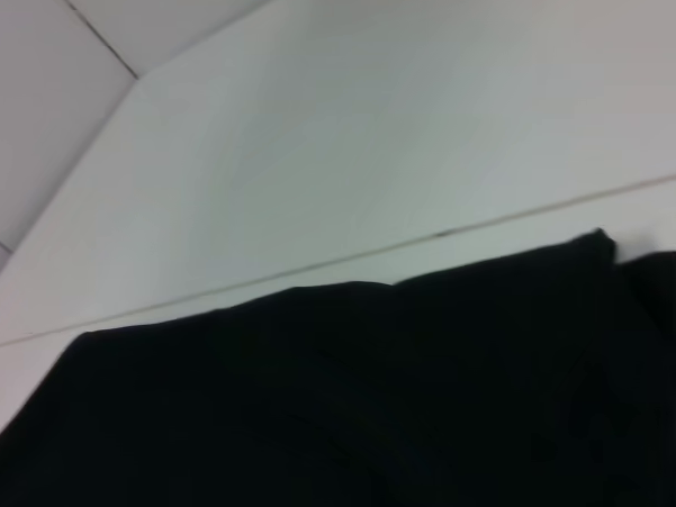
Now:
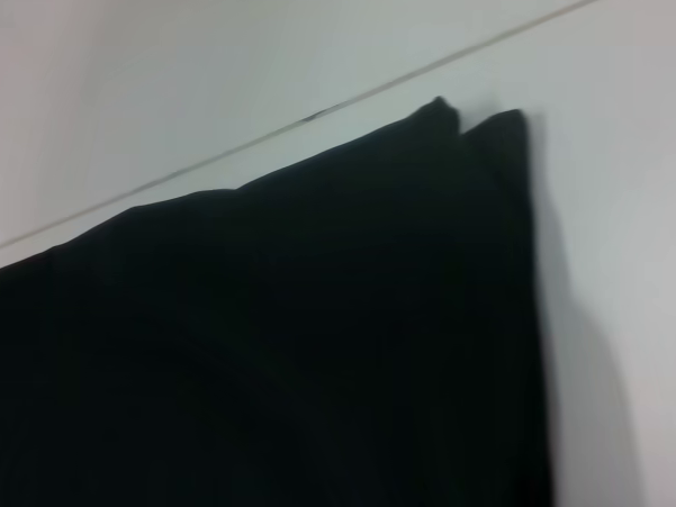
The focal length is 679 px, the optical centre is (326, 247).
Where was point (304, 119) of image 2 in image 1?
[435, 234]
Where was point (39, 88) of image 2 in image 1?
[192, 168]
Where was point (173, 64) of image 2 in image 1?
[316, 164]
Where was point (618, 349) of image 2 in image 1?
out of view
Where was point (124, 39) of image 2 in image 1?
[272, 134]
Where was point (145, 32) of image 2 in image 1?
[292, 130]
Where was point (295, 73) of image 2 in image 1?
[430, 189]
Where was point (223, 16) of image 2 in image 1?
[365, 125]
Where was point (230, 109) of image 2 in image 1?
[365, 213]
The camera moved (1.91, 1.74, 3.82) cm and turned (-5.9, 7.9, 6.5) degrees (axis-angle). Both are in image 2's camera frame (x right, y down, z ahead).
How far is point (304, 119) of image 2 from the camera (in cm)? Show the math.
Same point in image 1: (435, 234)
Lens distortion: small
With the camera's turn undone = (435, 234) rotated by (5.9, -7.9, -6.5) degrees = (335, 157)
Shift in y = 157 - 119 = 38 px
Pixels from centre = 157 - 247 = -90 px
Depth = (focal length * move down - pixels from centre * move ahead) / shift = (679 * 1.74 - (-90) * 3.82) / 38 = (1181.46 - (-343.8)) / 38 = 1525.26 / 38 = 40.1 cm
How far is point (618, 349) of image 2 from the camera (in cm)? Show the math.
Same point in image 1: out of view, so can't triangulate
Depth by eye ~ 23.0 cm
